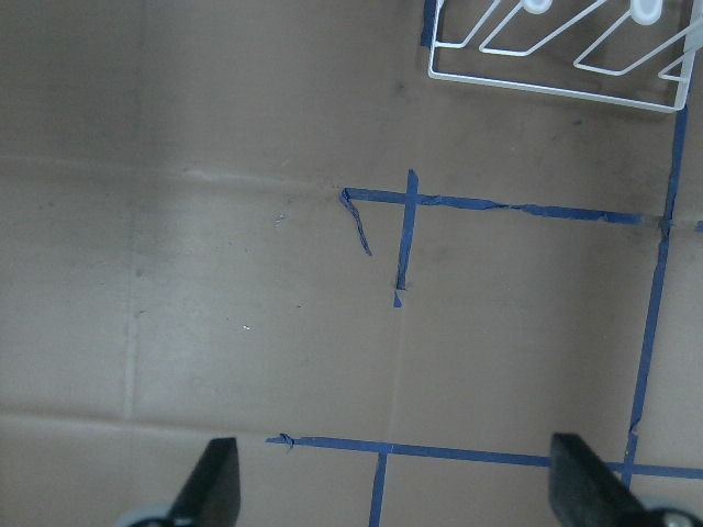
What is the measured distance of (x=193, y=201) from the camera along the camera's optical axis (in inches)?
18.45

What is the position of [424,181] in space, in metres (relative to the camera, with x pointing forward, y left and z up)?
(0.468, -0.065, 0.075)

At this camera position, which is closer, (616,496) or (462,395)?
(616,496)

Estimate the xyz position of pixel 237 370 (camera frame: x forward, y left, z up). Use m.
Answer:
(0.486, 0.110, -0.102)

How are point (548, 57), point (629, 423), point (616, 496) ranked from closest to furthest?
point (616, 496) → point (548, 57) → point (629, 423)

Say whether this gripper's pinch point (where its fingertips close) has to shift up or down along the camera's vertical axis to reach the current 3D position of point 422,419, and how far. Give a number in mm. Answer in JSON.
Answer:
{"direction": "down", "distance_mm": 93}

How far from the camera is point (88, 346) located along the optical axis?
0.483m

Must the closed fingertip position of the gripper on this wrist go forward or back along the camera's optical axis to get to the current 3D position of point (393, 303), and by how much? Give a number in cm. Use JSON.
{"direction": "forward", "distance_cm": 31.9}

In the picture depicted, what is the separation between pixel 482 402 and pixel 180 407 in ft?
0.950

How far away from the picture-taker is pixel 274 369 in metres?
0.486

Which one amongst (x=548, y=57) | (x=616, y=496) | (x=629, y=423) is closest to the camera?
(x=616, y=496)

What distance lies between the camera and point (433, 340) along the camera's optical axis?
0.484m

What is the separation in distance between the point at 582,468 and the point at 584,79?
425 mm

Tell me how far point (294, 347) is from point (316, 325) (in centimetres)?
3.0

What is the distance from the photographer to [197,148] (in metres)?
0.464

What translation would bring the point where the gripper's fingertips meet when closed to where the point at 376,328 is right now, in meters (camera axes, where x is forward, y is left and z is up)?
(0.322, -0.009, -0.004)

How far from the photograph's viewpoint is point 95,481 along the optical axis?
49.8cm

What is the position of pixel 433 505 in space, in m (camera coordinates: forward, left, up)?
(0.501, -0.078, -0.238)

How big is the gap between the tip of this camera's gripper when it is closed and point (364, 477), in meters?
0.370

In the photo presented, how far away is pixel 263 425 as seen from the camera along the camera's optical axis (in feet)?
1.614

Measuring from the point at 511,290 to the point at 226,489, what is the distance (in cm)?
39.2

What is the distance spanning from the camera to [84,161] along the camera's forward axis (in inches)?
18.28

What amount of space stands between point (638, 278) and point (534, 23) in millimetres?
252

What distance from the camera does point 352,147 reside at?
0.464 meters

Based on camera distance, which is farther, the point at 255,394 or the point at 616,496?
the point at 255,394

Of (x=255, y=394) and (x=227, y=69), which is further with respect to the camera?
(x=255, y=394)
